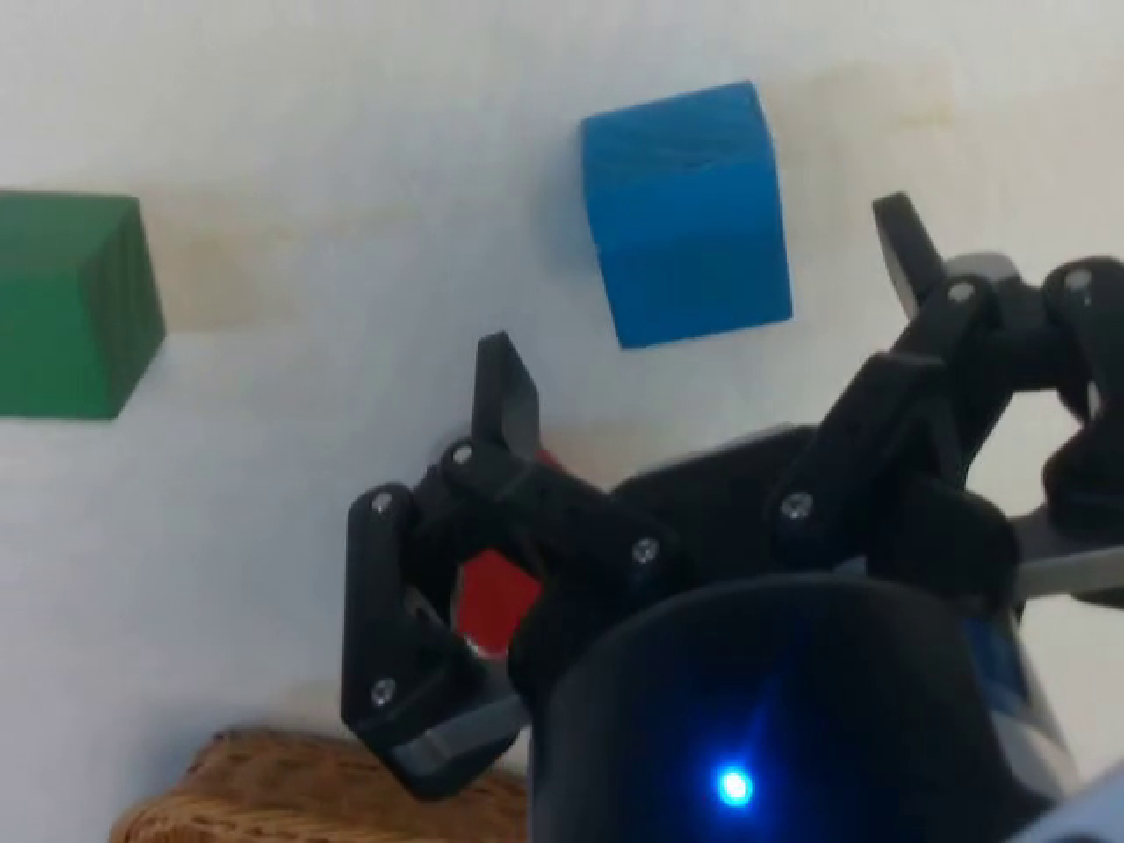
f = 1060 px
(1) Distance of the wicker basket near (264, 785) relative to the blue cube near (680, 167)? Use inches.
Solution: About 12.1 inches.
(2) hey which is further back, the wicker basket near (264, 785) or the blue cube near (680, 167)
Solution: The wicker basket.
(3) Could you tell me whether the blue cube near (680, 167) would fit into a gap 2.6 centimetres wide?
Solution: No.
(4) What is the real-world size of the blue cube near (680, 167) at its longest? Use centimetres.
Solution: About 6.6 centimetres.
